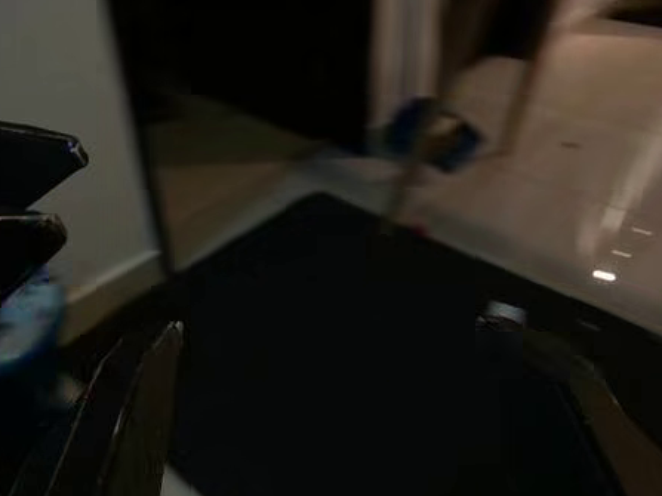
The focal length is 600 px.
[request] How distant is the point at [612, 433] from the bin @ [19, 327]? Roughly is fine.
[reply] 100 cm
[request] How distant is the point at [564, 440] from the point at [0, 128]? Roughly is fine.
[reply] 17 cm
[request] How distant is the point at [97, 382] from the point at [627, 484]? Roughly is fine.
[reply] 7 cm
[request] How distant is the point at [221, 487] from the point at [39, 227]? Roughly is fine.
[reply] 84 cm
